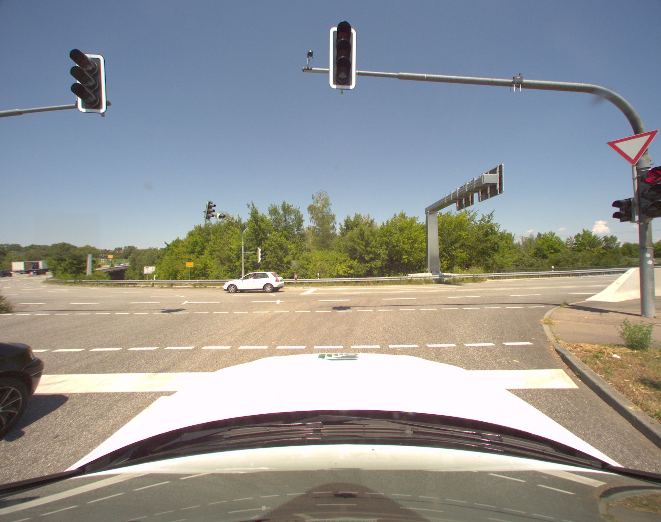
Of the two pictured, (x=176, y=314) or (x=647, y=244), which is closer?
(x=647, y=244)

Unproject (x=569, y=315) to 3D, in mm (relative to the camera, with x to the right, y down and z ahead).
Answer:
(6124, 1440, 6463)

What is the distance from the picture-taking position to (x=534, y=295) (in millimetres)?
10861

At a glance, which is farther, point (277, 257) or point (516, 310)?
point (277, 257)

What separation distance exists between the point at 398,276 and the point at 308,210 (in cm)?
2156

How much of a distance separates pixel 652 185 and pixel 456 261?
26918 millimetres

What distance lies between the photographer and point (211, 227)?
43.0 m

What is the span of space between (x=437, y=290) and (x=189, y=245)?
133 ft

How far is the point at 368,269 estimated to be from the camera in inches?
1035

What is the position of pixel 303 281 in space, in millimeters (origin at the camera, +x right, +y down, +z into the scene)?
(-3427, 2320, 26495)

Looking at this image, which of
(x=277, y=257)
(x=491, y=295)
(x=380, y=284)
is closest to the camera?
(x=491, y=295)

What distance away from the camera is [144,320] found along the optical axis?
7.31m

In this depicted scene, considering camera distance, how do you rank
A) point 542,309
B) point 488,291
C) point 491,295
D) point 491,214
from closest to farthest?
1. point 542,309
2. point 491,295
3. point 488,291
4. point 491,214

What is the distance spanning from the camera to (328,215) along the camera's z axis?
39205 mm

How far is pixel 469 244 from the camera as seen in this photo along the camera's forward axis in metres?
31.5

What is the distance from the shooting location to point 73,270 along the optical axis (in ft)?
139

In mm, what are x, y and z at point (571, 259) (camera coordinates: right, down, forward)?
(69583, 98, 72710)

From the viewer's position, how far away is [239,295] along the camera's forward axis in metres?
14.7

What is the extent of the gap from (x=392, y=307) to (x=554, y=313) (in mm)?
4450

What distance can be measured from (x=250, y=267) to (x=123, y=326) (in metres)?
24.1

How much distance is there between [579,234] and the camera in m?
79.8

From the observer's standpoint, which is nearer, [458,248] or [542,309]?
[542,309]

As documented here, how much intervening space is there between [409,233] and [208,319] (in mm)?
25428
